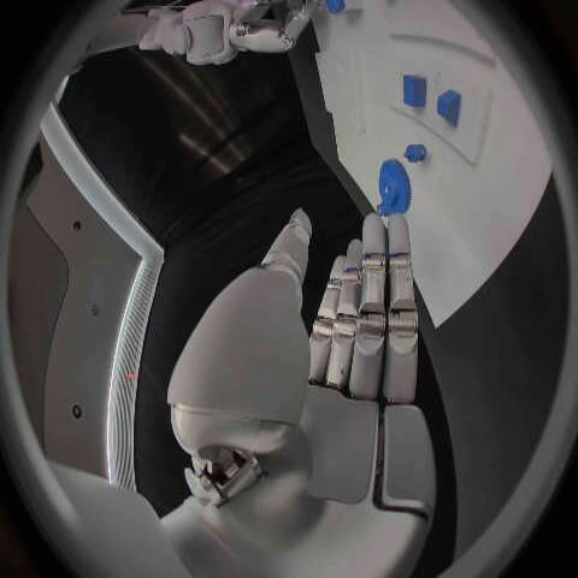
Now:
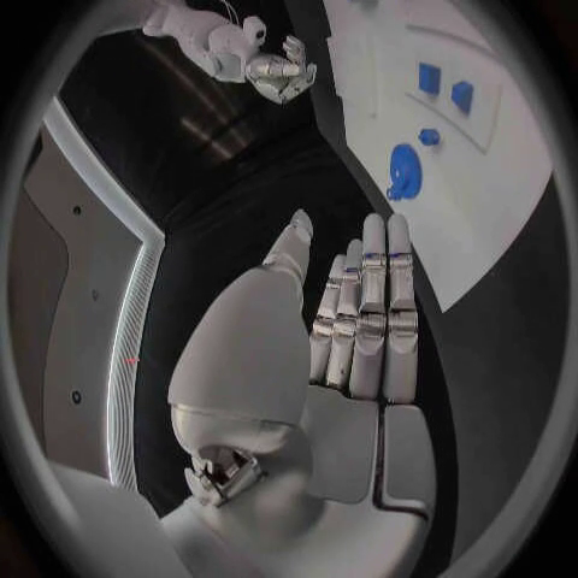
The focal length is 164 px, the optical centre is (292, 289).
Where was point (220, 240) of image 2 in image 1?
[219, 255]
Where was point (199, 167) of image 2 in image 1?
[197, 183]
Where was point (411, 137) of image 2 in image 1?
[398, 153]
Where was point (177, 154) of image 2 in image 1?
[175, 170]
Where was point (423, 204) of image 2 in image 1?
[413, 218]
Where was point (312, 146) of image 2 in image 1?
[307, 159]
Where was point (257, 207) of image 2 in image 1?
[254, 222]
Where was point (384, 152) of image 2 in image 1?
[373, 167]
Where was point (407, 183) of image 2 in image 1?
[396, 199]
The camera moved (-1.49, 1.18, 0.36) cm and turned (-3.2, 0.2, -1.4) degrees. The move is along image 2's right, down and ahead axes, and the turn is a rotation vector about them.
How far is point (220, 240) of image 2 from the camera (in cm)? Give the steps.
In image 1: (219, 255)
Lens distortion: too large to triangulate
Estimated depth ~ 92.1 cm
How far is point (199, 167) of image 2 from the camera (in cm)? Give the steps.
In image 1: (197, 183)
Lens distortion: too large to triangulate
Estimated depth ~ 95.8 cm
